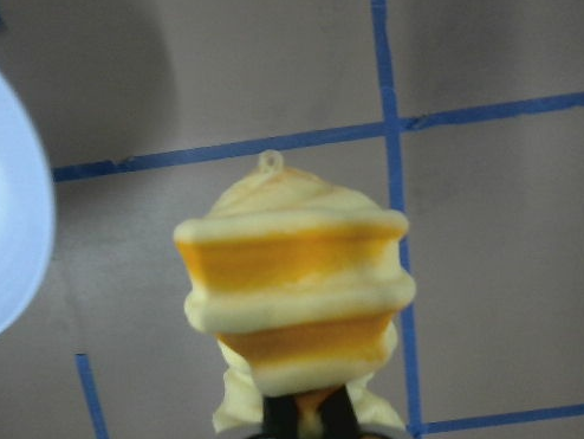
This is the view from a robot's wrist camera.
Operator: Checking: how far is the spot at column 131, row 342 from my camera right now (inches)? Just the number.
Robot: 16.0
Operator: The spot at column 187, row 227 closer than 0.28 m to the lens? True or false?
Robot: True.
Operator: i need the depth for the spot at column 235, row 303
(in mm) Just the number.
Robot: 133
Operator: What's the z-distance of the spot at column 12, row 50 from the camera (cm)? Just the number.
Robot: 34.0
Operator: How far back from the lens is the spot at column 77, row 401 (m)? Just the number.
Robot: 0.419
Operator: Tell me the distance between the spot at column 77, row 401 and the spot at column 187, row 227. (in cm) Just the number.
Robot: 34.7
